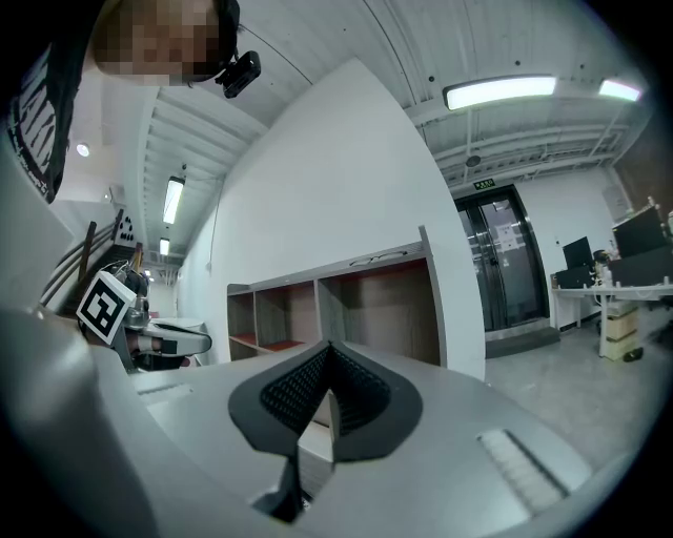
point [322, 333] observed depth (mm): 348
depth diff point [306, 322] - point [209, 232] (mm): -1094
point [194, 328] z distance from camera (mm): 1082
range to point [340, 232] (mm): 508
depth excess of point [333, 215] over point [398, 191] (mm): 120
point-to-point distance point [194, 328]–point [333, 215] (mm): 1552
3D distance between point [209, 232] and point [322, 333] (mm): 2067
